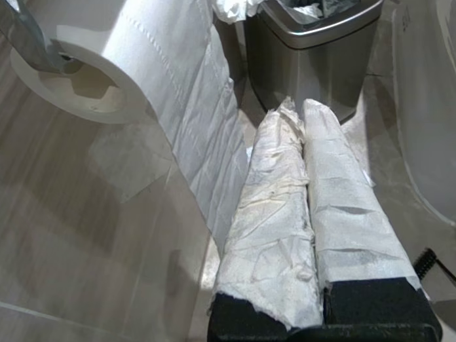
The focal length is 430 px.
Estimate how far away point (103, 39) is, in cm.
18.0
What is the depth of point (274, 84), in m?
0.771
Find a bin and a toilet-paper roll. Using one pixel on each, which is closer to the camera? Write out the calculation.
Bin: pixel (310, 48), depth ≈ 64.7 cm
Toilet-paper roll: pixel (120, 4), depth ≈ 19.1 cm
Compare the depths: 19.1 < 64.7
Closer to the camera: toilet-paper roll
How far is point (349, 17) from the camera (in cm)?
62.9
